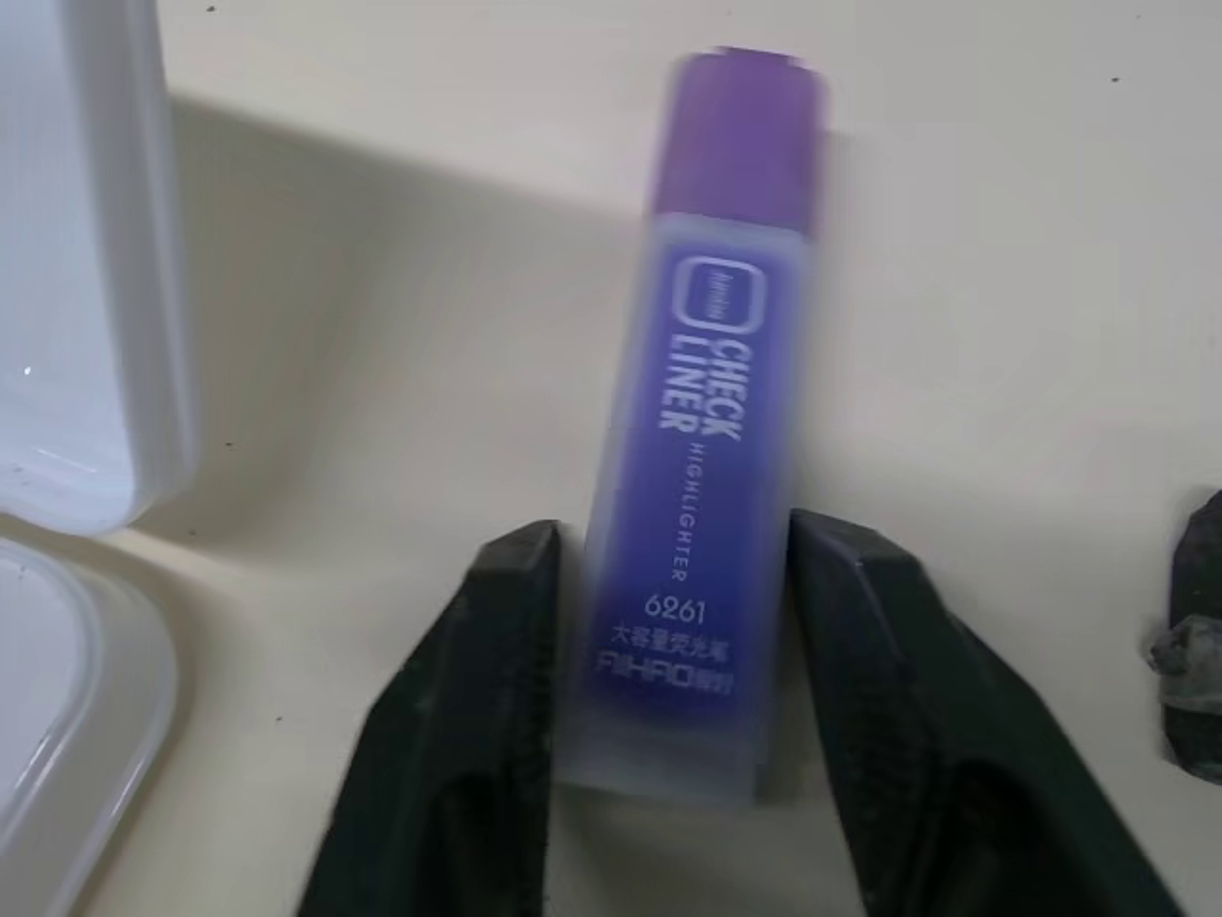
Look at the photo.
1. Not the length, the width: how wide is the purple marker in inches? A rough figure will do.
1 in.
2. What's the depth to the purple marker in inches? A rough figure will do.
3 in.
